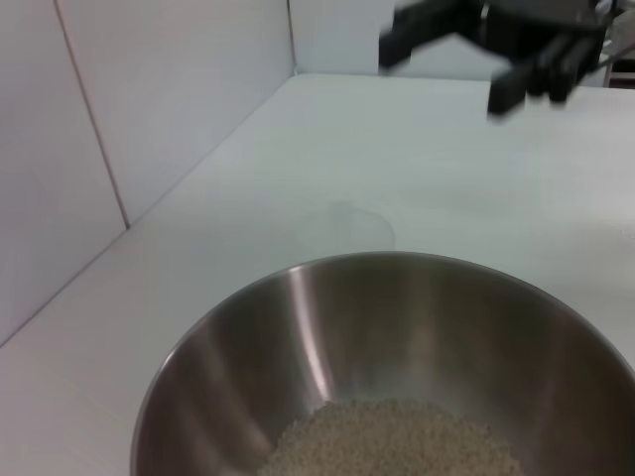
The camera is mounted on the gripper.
Q: Work out how far the bowl at (397,367) is from the camera's viewpoint. Use m. Roughly is fine.
A: 0.36 m
Q: Work out how far the bowl at (397,367) is from the rice at (397,442). Use m. Roughly is fine.
A: 0.04 m
Q: Tell me: the rice at (397,442) or the spot at (215,61), which is nearer the camera?
A: the rice at (397,442)
Q: Depth estimate for the spot at (63,274), please. Use m. Roughly is fine.
A: 0.50 m
Q: Camera-to-spot at (504,318) range? Use m. Roughly is fine.
A: 0.33 m
Q: How far is the spot at (63,274) away from the spot at (431,353)? Use m. Roughly is fine.
A: 0.31 m
Q: How long would a straight line from the spot at (504,318) to the spot at (215,61) be? Use m. Roughly is fine.
A: 0.45 m
